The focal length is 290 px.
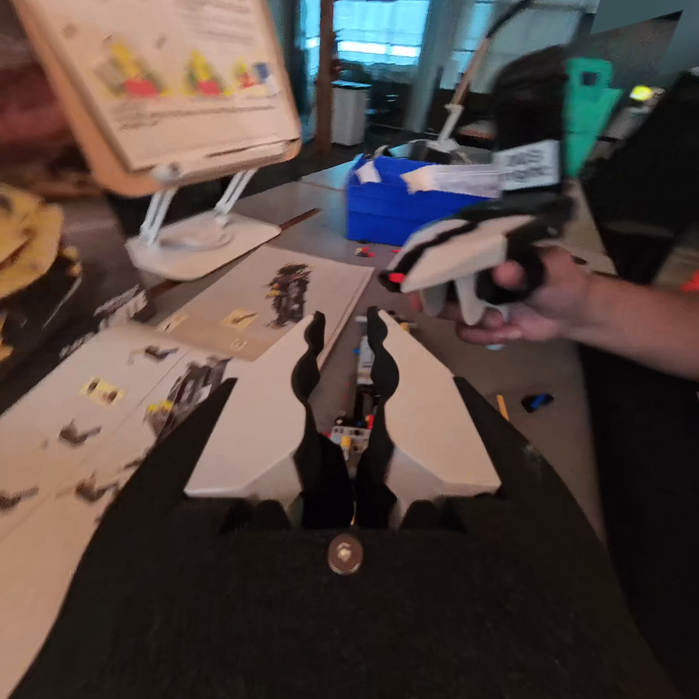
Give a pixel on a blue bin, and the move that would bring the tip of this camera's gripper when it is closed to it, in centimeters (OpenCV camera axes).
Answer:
(386, 204), offset (6.1, -22.6, 33.3)

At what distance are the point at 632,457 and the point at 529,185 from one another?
9.05 inches

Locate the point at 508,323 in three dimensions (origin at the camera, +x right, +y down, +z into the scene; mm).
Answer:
(133, -21, 245)

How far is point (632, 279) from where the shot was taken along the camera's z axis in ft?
2.987

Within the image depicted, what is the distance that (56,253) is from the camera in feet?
0.786

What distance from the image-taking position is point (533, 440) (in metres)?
0.263

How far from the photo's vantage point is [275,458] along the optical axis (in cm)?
6.9

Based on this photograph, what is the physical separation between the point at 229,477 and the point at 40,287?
0.289 metres

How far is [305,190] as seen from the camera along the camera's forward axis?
741 millimetres

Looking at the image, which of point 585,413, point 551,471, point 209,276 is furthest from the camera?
point 209,276

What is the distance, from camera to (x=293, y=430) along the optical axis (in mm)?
77

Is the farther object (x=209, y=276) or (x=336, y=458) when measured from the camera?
(x=209, y=276)

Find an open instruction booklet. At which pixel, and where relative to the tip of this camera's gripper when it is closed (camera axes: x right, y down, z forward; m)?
(113,378), offset (-0.199, 0.039, 0.095)

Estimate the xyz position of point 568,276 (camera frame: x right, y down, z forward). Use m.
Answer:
(0.159, -0.053, 0.213)

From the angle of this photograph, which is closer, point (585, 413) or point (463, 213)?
point (463, 213)

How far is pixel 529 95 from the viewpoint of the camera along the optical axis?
0.185m

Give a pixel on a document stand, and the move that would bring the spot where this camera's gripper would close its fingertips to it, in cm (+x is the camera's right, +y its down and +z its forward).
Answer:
(170, 94), offset (-19.3, -26.0, 16.3)

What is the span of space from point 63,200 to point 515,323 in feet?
1.252

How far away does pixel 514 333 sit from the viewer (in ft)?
0.793

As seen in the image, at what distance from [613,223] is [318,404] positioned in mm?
1026
